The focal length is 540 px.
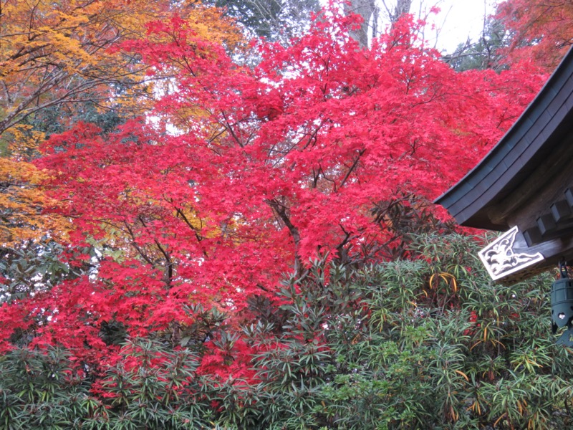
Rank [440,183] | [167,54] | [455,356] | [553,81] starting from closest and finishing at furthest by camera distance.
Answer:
[553,81] < [455,356] < [440,183] < [167,54]

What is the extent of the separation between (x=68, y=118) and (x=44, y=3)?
6314mm

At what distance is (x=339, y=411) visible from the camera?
19.7 ft

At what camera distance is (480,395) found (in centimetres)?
566

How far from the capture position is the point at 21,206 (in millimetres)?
7223

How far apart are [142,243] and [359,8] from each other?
356 inches

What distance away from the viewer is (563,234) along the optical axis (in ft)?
10.6

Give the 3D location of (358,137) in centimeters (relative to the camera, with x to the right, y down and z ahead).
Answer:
(96, -104, 721)

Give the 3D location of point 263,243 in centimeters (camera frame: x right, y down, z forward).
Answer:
(-35, 43, 823)

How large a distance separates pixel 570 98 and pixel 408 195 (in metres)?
5.19

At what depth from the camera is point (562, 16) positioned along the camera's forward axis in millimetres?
10523

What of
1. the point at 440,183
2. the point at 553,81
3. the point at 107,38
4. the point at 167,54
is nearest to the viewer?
the point at 553,81

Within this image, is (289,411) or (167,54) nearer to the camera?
(289,411)

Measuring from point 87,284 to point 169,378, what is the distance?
5.91 feet

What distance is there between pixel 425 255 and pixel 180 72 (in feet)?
17.1

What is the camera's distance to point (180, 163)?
26.5 ft

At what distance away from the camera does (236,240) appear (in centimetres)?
906

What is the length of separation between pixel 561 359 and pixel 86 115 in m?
11.9

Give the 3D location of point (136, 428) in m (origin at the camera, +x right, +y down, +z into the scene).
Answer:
(-1.75, 2.49, 6.31)

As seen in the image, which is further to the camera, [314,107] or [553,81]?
[314,107]

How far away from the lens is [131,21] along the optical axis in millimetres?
8750

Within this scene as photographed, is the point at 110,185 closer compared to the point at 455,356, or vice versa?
the point at 455,356

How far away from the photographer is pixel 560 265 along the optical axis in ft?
11.0
